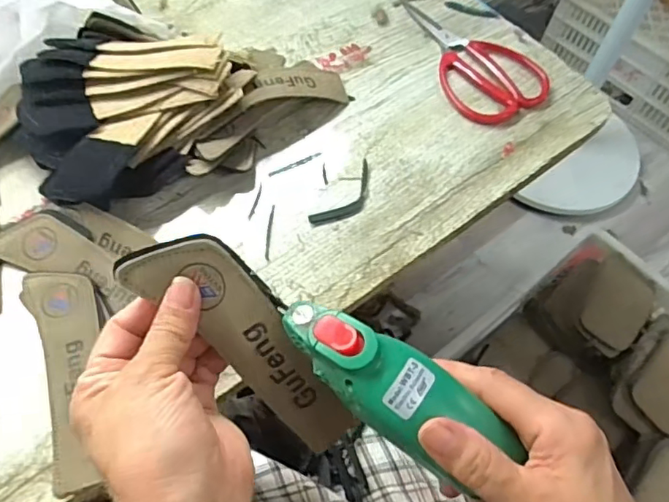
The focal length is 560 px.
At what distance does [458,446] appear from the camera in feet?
0.788

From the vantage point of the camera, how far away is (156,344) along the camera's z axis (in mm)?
254

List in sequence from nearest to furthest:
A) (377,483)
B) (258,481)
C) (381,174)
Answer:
(258,481) → (377,483) → (381,174)

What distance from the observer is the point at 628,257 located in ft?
2.771

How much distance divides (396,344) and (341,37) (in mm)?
415

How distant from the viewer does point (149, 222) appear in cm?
44.4

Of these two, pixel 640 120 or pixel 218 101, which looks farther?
pixel 640 120

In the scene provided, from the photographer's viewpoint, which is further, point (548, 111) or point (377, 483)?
point (548, 111)

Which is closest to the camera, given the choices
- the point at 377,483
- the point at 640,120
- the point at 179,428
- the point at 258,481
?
the point at 179,428

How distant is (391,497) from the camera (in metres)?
0.404

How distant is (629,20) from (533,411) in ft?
2.919

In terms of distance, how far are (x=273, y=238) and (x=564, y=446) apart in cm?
26.5

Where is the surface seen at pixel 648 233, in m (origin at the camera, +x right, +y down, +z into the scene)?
(0.651, -0.037, 1.152)

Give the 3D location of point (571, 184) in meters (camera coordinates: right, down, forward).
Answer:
(0.510, -0.142, 1.195)

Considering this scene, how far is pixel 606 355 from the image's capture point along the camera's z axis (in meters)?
0.787

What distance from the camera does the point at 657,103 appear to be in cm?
122.8

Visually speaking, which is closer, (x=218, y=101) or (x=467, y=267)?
(x=218, y=101)

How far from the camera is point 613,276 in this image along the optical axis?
808 millimetres

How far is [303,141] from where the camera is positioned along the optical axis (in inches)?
19.78

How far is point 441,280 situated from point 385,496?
67.9 centimetres

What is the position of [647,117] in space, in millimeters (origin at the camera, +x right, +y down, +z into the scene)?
(713, -304, 1266)

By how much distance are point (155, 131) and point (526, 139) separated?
32.7 centimetres

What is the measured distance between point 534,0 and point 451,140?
4.125ft
